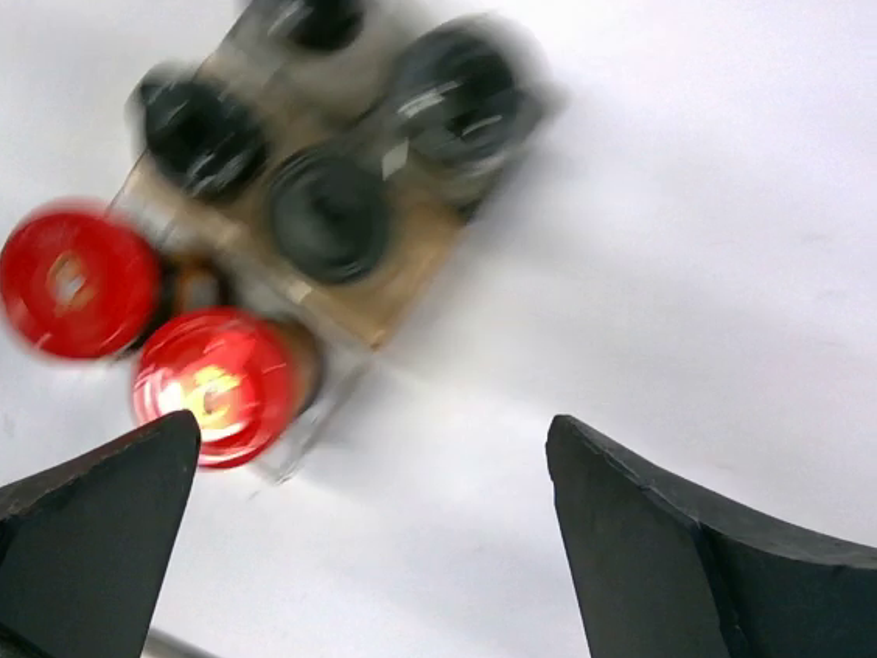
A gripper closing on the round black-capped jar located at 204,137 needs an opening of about 0.060 m.
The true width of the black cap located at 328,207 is 0.056 m.
